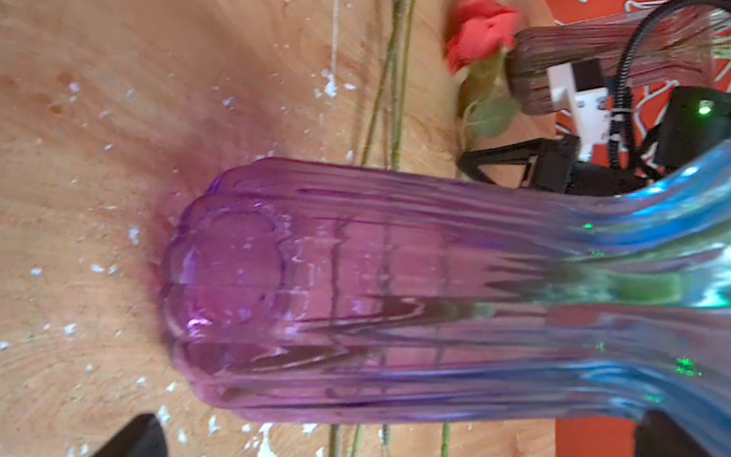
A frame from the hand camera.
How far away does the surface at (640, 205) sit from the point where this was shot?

About 0.15 metres from the camera.

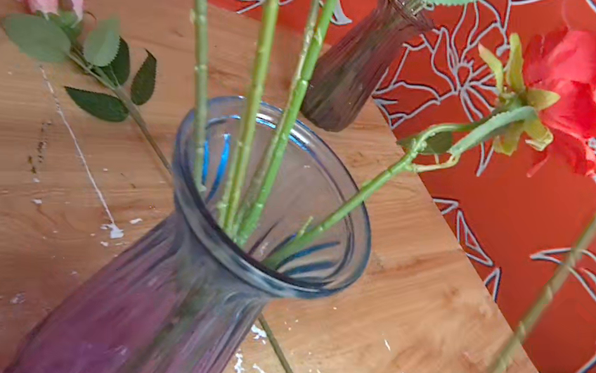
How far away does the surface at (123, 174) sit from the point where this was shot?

About 0.46 metres from the camera.

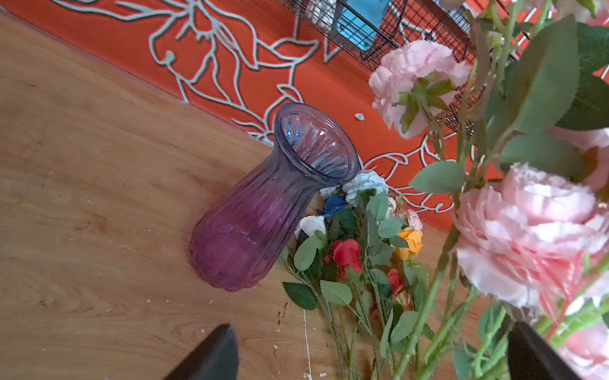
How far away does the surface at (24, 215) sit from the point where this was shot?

About 0.40 metres from the camera.

